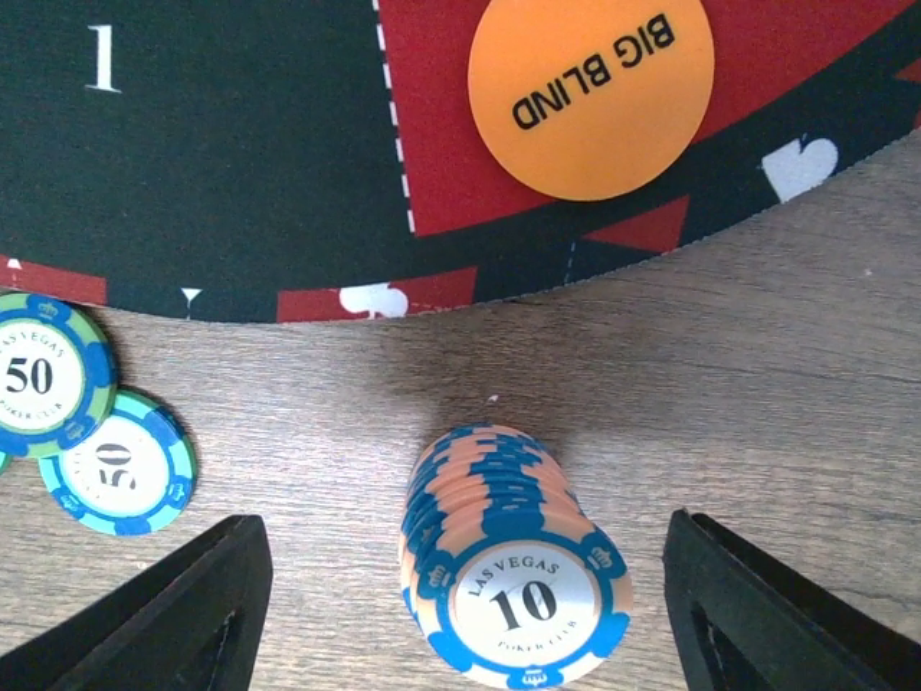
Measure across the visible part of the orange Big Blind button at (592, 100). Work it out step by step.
Physical size ~ 4.8 cm
Opposite edges: (471, 100), (708, 100)
Size in pixels = 708 - 471 = 237 px
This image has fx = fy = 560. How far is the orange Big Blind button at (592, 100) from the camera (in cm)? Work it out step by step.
Distance from the camera = focal length * physical size / size in pixels = 560 * 4.8 / 237 = 11.3 cm
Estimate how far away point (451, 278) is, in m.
0.13
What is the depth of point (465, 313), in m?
0.13
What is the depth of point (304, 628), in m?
0.15
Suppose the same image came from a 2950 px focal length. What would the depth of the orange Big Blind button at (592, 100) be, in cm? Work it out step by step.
Distance from the camera = focal length * physical size / size in pixels = 2950 * 4.8 / 237 = 59.7 cm
